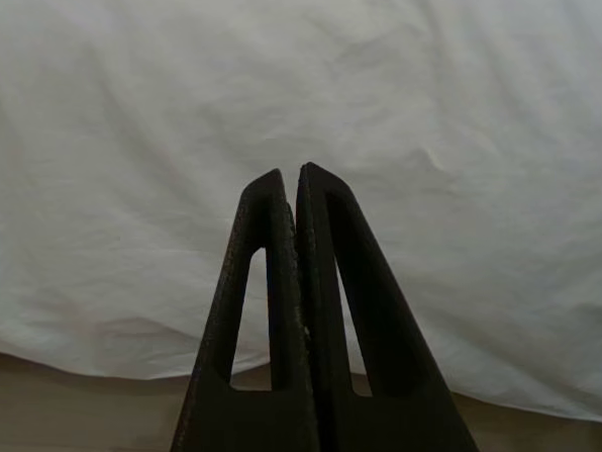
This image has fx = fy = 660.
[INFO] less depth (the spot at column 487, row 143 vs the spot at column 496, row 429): The spot at column 487, row 143
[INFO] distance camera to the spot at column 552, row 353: 19 in
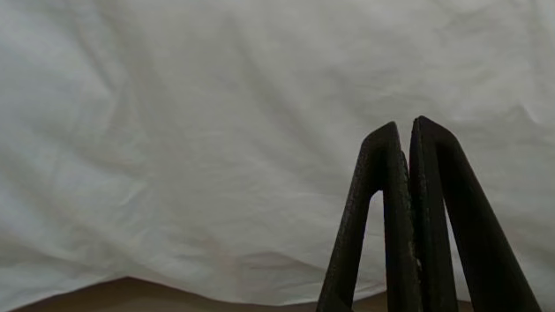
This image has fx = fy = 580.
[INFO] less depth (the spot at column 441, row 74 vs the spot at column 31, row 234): The spot at column 441, row 74
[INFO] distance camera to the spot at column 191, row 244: 21 in
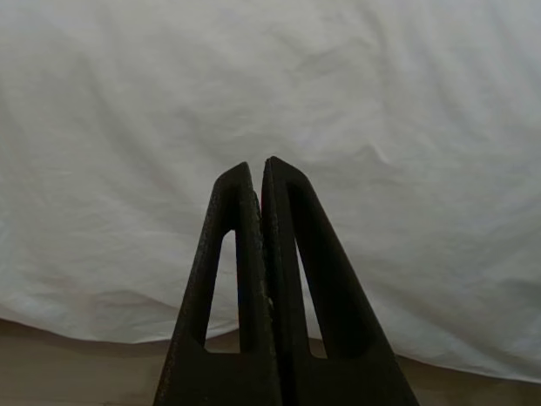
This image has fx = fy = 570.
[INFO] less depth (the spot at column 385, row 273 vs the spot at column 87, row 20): The spot at column 87, row 20
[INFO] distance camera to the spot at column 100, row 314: 20 in
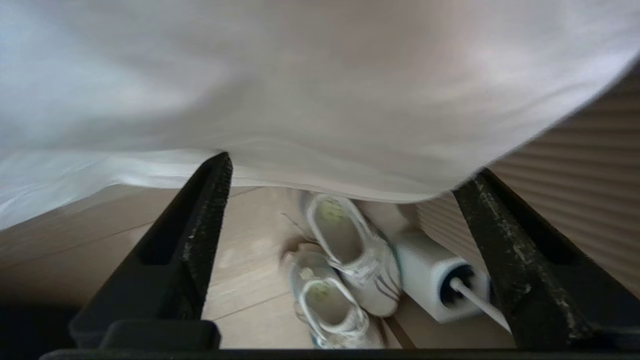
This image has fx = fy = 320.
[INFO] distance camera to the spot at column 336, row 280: 21 in
